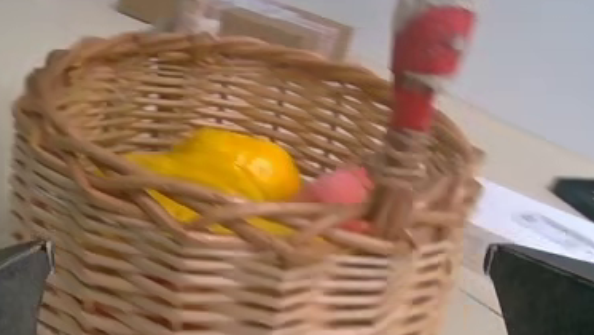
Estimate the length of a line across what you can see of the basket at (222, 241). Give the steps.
Actual span ≈ 16.6 cm
Endpoints: (17, 232), (461, 252)
Apparent span = √((461 − 17)² + (252 − 232)²) = 444 px
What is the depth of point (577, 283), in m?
0.08
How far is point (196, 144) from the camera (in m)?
0.34
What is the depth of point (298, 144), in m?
0.37
